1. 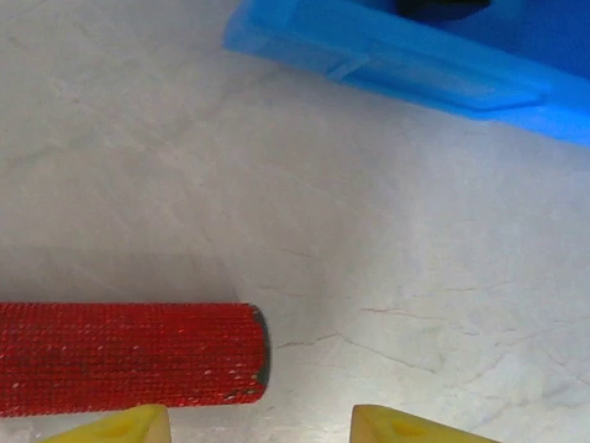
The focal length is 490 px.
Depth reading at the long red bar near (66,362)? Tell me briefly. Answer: About 147 mm.
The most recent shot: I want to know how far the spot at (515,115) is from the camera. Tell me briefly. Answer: The camera is 198 mm from the spot at (515,115).
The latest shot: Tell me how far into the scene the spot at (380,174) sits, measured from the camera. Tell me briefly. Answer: It's roughly 224 mm from the lens.
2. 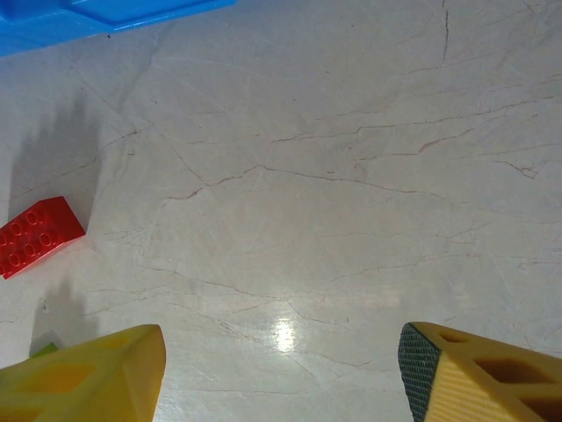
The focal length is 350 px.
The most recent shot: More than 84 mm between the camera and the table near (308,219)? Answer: yes
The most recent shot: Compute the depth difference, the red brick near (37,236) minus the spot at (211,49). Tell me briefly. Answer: 30 mm farther.
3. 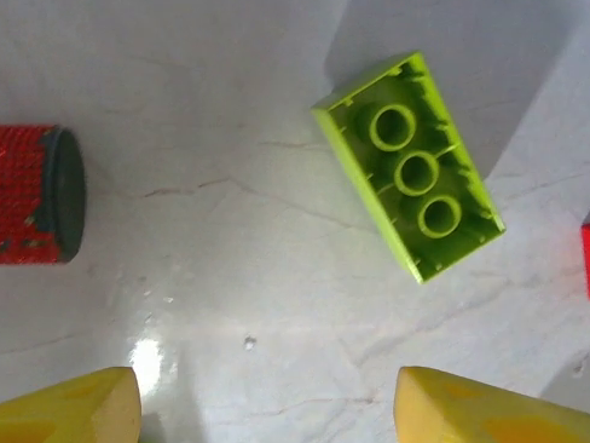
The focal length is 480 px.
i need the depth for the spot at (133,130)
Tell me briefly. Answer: The spot at (133,130) sits about 146 mm away.
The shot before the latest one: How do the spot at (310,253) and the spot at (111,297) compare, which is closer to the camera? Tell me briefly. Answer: the spot at (310,253)
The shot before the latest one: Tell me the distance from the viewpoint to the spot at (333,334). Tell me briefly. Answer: It's about 218 mm away.
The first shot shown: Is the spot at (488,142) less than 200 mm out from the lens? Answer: no
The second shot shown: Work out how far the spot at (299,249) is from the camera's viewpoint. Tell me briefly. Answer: Approximately 211 mm.
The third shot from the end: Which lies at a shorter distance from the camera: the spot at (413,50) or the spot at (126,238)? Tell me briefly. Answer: The spot at (413,50) sits closer.
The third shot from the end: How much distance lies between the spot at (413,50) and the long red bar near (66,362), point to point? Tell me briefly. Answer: I'd say 149 mm.
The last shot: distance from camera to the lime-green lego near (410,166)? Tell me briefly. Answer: About 148 mm.
